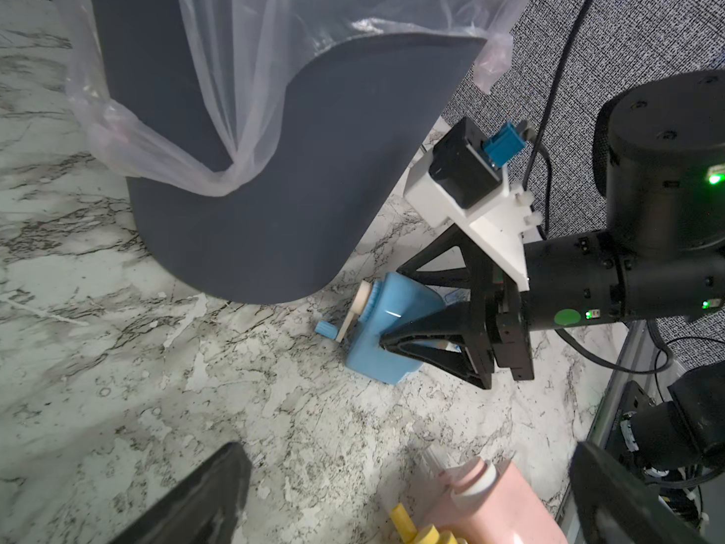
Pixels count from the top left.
How far is the point at <704, 228> located from the grey bin at pixel <277, 197>? (in centimeters) My estimate is 21.5 centimetres.
Is the grey bin at pixel <277, 197> in excess of 9.3 centimetres from the lens? (Y/N) Y.
how about the point at <427, 440>, is it farther than 60 centimetres from the camera
(Y/N) N.
